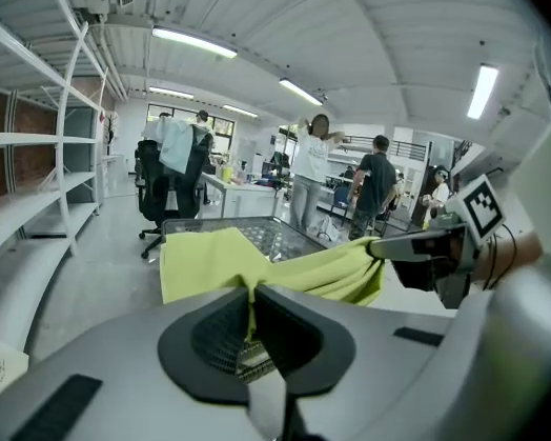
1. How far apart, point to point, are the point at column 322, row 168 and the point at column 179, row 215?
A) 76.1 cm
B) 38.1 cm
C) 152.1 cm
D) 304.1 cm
C
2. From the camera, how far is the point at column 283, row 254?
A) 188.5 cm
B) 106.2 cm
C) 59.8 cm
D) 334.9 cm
C
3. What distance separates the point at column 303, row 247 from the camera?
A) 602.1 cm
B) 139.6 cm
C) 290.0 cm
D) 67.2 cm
D
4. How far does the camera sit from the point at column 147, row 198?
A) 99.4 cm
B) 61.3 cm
A
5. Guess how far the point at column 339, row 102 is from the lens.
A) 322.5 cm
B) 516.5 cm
A
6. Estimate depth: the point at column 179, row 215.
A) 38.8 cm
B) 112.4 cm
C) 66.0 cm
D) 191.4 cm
B
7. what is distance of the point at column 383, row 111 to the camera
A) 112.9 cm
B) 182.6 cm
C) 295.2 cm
C
